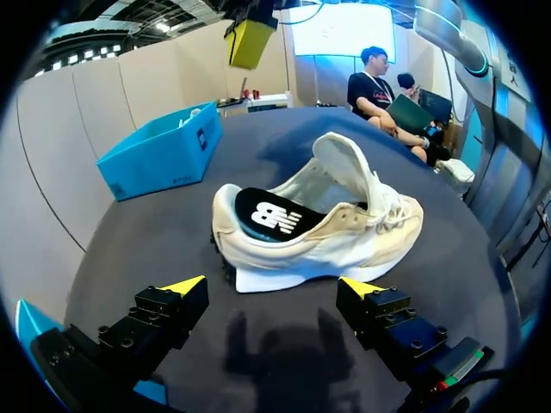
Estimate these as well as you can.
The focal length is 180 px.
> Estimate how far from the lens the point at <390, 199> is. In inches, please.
6.7 in
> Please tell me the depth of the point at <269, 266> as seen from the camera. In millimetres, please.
171 mm
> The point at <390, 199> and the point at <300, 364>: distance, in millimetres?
203 mm
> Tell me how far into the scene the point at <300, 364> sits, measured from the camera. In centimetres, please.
13.8 cm
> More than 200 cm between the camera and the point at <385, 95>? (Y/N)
N
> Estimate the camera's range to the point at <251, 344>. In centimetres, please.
16.0 cm
